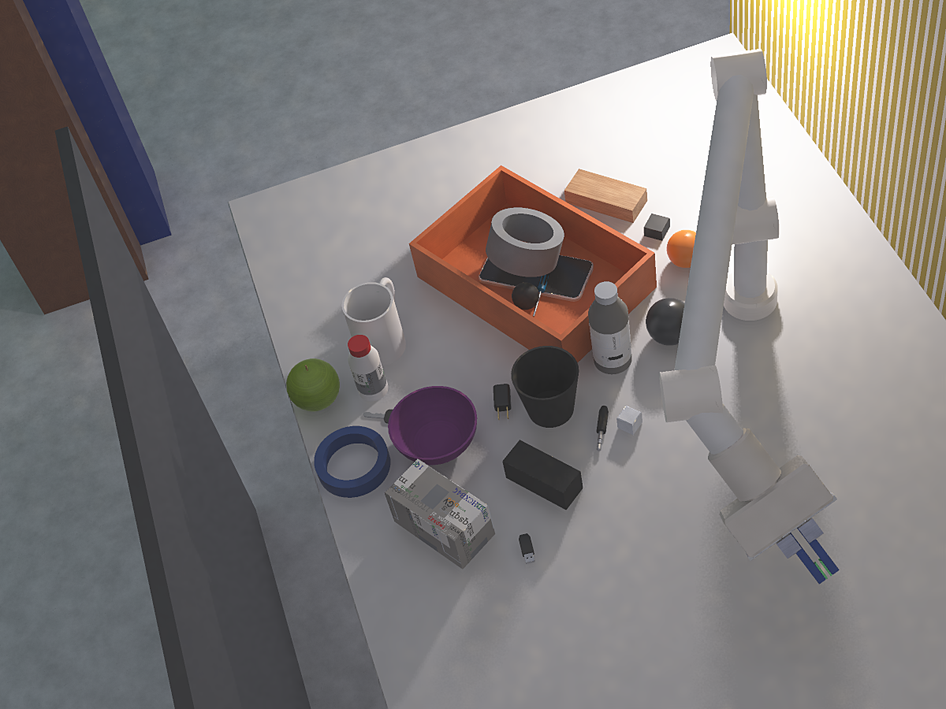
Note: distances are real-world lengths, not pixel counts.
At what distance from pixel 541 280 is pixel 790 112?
1.705ft

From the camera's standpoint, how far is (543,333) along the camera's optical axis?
6.400 ft

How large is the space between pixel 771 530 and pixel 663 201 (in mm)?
713

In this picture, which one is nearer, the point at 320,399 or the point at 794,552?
the point at 794,552

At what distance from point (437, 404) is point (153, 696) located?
1113 mm

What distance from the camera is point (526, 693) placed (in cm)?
169.7

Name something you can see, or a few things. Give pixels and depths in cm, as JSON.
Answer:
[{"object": "box", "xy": [440, 513], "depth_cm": 178.6}]

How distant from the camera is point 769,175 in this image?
216.4 cm

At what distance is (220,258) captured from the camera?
134.35 inches

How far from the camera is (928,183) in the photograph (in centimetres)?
185.8

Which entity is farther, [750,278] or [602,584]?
[750,278]

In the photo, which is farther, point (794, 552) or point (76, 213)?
point (76, 213)

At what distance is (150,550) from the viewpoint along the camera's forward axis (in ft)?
5.313

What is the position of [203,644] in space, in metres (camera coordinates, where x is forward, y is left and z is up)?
(1.691, 0.322, -0.347)

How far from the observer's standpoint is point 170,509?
1803 mm

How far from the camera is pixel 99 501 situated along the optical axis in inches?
118.77

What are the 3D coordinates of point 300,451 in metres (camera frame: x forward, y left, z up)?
(3.024, 0.368, -0.207)

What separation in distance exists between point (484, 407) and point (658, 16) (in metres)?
2.073
